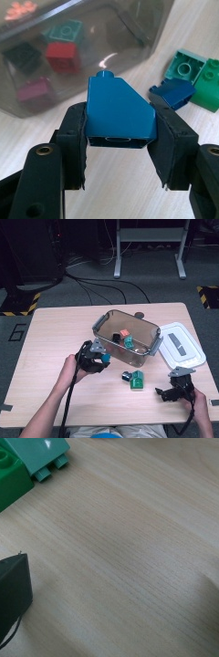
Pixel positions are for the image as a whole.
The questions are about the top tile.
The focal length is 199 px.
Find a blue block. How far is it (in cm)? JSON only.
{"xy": [118, 113], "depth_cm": 9.8}
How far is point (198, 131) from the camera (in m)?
0.204
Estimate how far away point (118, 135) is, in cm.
9.2
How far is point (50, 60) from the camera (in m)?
0.158
